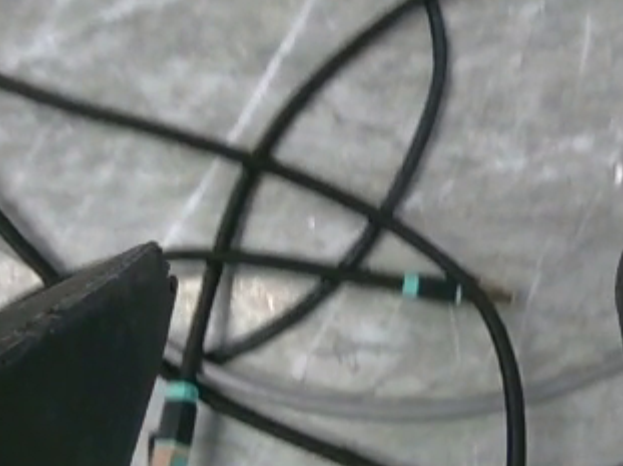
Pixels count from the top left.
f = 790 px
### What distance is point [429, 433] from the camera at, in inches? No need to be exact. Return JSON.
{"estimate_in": 12}

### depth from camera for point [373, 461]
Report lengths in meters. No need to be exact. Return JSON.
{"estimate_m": 0.30}

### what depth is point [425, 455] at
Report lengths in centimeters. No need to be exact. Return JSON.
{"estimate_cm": 30}

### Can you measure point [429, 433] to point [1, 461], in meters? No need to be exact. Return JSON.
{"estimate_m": 0.23}

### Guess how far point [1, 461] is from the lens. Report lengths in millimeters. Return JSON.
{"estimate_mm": 99}

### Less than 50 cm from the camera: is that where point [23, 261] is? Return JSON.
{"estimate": true}

